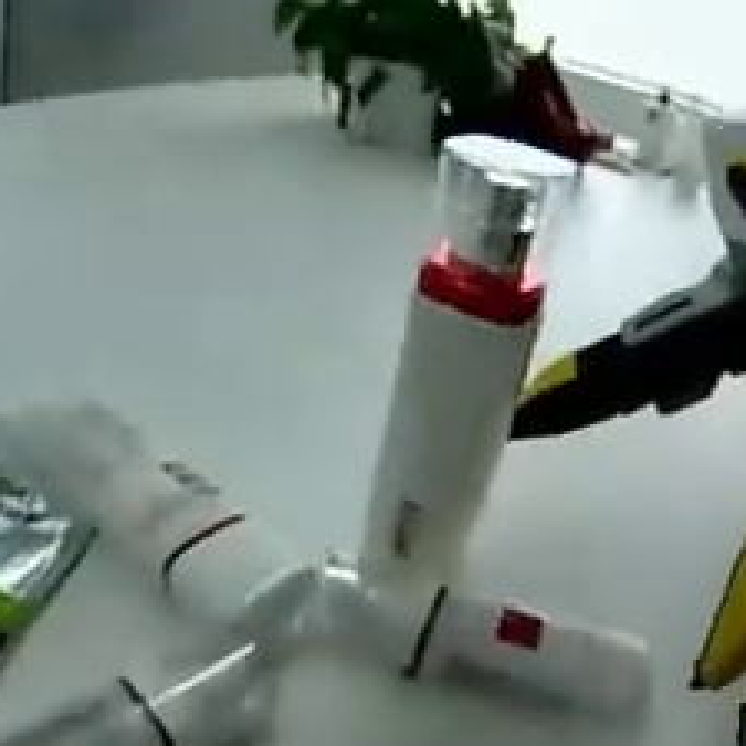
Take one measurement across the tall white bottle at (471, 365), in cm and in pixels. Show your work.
Real size ~ 4.0 cm
Edge pixels: (402, 351), (526, 377)
Apparent size = sqrt((526 - 402)**2 + (377 - 351)**2) = 127 px
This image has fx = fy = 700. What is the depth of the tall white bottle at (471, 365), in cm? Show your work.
Distance from the camera = focal length * real size / apparent size = 700 * 4.0 / 127 = 22.0 cm
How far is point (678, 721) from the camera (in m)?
0.218
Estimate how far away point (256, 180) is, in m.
0.731
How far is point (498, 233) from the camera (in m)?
0.198
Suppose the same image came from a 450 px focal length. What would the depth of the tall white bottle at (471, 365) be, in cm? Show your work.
Distance from the camera = focal length * real size / apparent size = 450 * 4.0 / 127 = 14.2 cm
